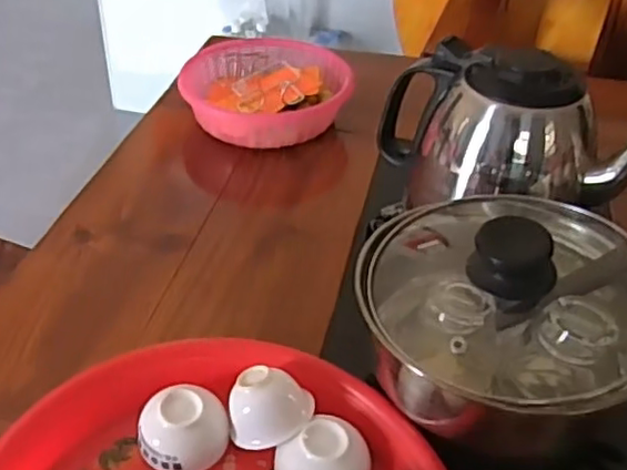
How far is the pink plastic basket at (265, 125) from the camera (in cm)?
71.6
